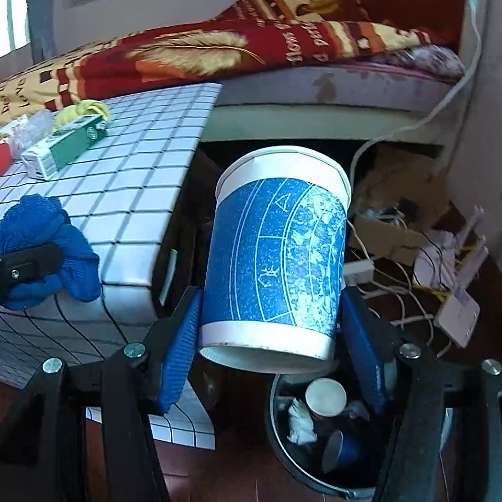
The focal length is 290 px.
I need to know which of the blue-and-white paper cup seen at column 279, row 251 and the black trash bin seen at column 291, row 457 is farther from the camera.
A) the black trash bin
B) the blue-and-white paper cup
A

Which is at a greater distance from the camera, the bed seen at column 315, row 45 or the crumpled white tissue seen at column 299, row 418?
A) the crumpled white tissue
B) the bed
B

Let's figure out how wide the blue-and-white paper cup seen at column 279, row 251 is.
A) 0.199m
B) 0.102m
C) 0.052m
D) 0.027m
C

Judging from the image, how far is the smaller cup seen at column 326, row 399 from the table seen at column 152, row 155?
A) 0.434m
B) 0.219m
A

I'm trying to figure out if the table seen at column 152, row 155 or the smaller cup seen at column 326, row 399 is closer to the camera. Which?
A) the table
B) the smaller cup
A

